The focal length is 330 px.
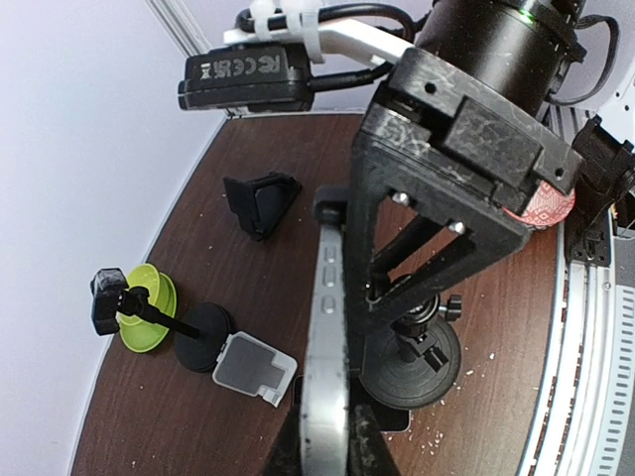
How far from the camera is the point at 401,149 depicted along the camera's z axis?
9.0 centimetres

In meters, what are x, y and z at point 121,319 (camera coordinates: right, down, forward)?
(-0.351, 0.123, 0.490)

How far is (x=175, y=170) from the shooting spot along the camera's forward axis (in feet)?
2.225

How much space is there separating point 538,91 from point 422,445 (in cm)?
37.1

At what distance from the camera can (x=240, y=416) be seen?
0.412 meters

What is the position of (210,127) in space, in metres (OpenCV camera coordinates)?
(-0.282, -0.293, 0.747)

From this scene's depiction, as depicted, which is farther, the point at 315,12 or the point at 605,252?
the point at 605,252

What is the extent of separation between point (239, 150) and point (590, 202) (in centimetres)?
64.3

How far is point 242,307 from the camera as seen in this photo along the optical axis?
0.491 metres

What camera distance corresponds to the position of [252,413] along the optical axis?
410mm

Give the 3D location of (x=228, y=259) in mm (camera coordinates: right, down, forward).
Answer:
(-164, 19, 543)

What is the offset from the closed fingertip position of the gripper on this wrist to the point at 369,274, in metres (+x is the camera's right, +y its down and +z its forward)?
(0.015, -0.043, 0.030)

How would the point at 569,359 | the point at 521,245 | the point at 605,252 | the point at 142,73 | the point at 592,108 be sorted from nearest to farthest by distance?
the point at 521,245, the point at 569,359, the point at 605,252, the point at 592,108, the point at 142,73

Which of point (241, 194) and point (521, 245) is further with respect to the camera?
point (241, 194)

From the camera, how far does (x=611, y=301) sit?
0.316m

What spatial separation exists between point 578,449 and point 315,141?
0.637 metres

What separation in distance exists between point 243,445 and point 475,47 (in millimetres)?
480

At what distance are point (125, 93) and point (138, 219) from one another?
0.260m

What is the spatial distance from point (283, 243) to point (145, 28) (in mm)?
544

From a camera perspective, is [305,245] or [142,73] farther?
[142,73]

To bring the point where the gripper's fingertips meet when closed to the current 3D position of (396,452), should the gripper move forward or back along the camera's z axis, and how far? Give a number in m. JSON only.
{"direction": "forward", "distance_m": 0.241}

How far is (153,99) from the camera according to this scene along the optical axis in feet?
1.931

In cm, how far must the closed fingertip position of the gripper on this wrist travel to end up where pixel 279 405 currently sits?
35.4

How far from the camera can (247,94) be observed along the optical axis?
0.111 meters

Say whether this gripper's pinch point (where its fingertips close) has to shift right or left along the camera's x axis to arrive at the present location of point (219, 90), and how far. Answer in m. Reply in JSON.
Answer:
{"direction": "left", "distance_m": 0.041}

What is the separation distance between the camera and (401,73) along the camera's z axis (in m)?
0.077

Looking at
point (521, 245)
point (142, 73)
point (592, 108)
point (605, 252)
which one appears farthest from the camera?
point (142, 73)
